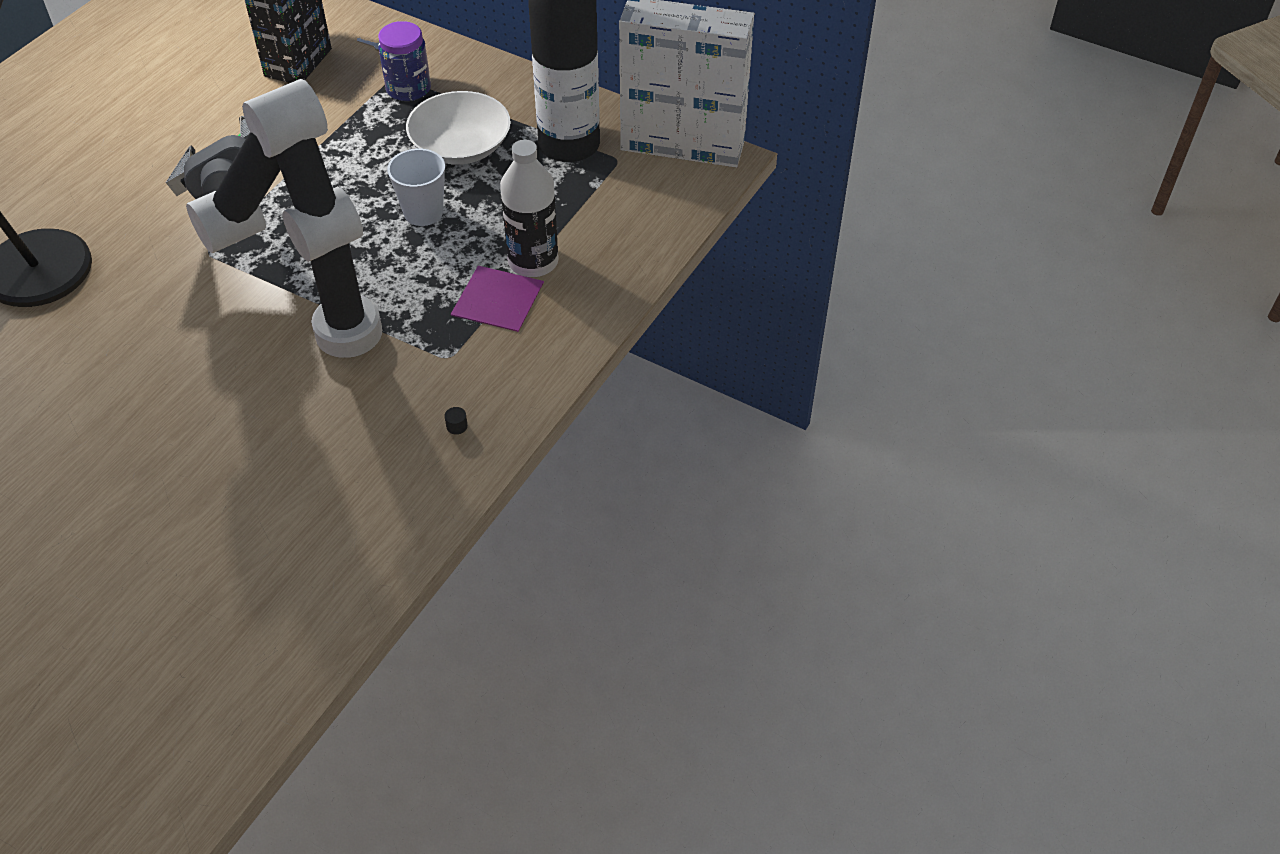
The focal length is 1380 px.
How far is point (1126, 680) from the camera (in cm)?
244.5
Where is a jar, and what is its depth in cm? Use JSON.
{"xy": [404, 61], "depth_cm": 195.9}
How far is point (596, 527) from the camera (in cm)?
264.8
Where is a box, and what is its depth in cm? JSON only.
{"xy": [684, 80], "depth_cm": 183.5}
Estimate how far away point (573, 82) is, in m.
1.832
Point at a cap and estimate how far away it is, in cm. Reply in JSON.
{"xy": [456, 420], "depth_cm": 161.7}
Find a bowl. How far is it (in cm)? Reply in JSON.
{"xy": [459, 126], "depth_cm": 197.7}
